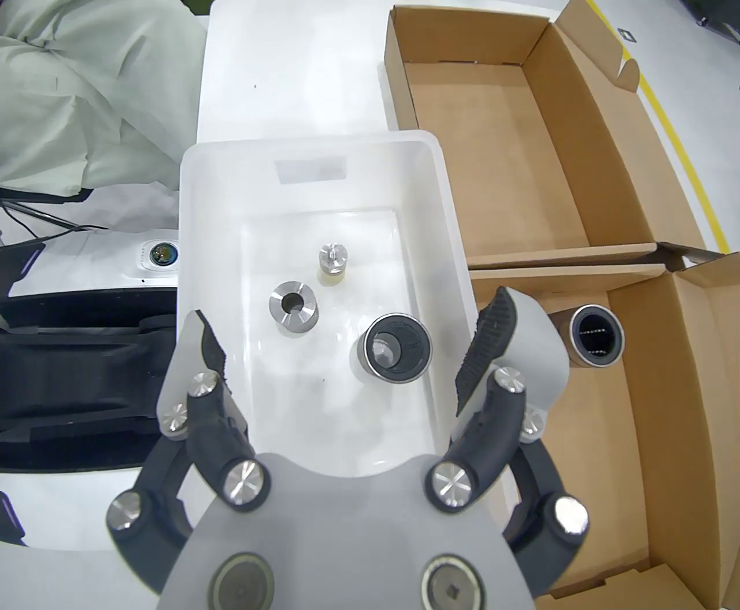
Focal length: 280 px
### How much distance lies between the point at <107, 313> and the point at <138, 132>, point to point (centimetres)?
approx. 35.9 centimetres

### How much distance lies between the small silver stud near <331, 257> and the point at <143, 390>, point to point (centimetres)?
approx. 54.7 centimetres

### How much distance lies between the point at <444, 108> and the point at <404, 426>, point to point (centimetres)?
approx. 37.9 centimetres

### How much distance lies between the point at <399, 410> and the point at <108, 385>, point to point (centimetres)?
approx. 58.1 centimetres

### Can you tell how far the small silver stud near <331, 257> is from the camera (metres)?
approx. 0.237 metres

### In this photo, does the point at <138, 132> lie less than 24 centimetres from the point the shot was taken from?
no

